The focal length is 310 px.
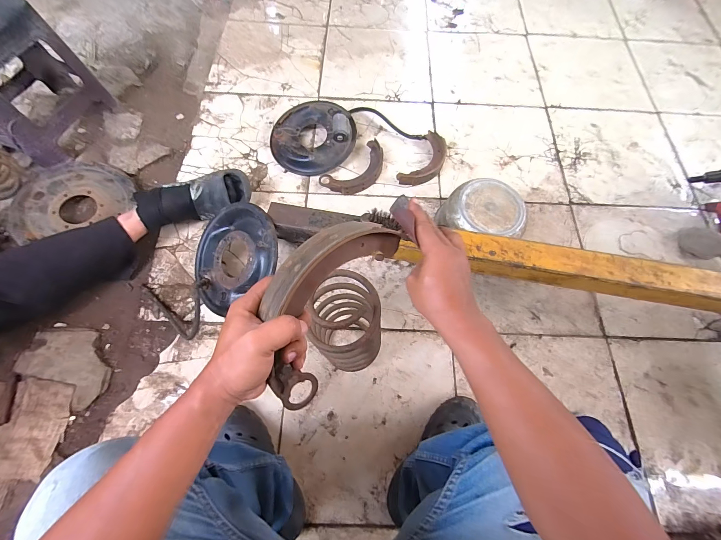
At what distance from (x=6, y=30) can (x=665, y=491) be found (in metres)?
1.823

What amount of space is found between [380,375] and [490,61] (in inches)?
47.13

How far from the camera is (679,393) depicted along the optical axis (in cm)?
74.0

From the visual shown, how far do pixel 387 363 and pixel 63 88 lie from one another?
1.387 meters

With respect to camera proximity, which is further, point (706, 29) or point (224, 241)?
point (706, 29)

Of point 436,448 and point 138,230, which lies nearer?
point 436,448

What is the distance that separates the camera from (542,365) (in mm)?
751

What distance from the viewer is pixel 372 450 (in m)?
0.671

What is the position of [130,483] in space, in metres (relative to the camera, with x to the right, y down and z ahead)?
(-0.175, 0.162, 0.231)

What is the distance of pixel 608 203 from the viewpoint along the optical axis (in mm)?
933

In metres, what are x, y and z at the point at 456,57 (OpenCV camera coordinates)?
(0.363, -0.809, 1.158)

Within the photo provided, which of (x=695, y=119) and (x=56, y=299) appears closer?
(x=56, y=299)

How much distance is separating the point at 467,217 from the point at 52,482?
796mm

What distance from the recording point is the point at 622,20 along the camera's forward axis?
1.206 metres

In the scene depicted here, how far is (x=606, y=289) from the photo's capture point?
696 mm

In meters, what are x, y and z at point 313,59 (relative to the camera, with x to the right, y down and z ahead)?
(-0.174, -0.779, 1.126)

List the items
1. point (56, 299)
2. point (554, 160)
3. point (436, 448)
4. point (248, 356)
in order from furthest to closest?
point (554, 160) > point (56, 299) > point (436, 448) > point (248, 356)

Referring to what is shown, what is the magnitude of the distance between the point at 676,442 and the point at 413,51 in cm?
141.1

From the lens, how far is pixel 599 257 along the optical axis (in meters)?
0.677

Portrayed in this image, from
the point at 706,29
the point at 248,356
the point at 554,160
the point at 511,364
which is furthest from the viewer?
the point at 706,29

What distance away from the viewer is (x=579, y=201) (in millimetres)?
939

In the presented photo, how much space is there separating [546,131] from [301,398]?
3.692 ft

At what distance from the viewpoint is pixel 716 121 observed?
1.039 meters
